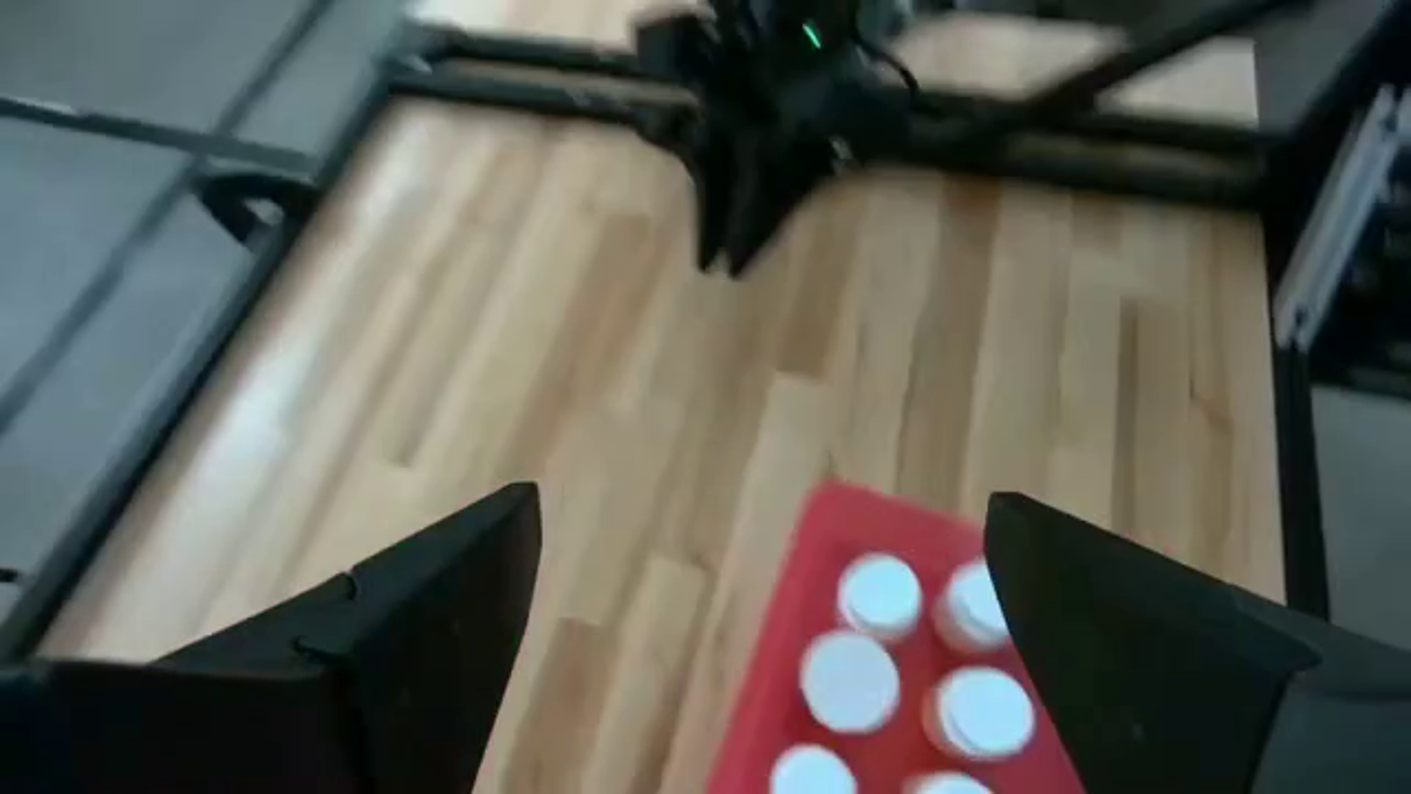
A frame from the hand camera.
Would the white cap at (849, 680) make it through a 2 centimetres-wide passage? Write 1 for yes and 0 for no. 0
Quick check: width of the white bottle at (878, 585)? 4.1 centimetres
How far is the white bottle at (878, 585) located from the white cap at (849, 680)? 4.8 centimetres
